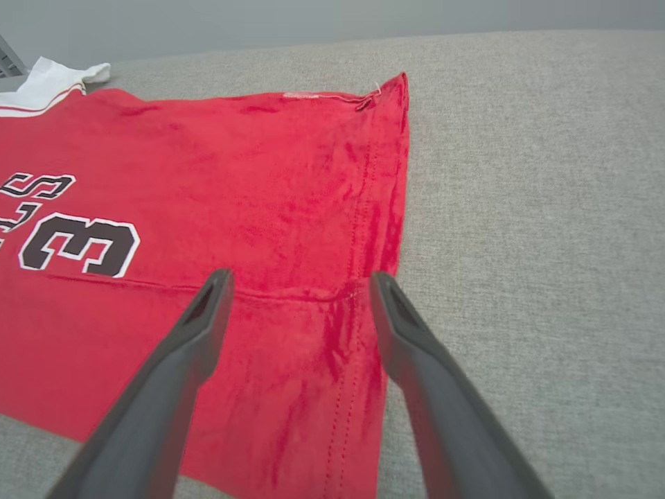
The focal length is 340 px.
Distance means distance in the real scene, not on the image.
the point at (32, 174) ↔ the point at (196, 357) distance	26.9 cm.
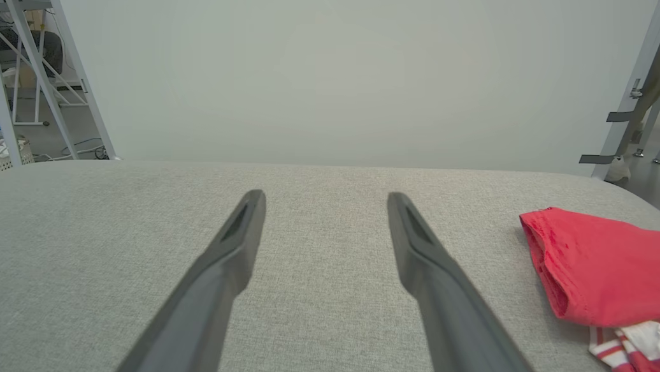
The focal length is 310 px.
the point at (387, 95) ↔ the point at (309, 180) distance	31.1 cm.
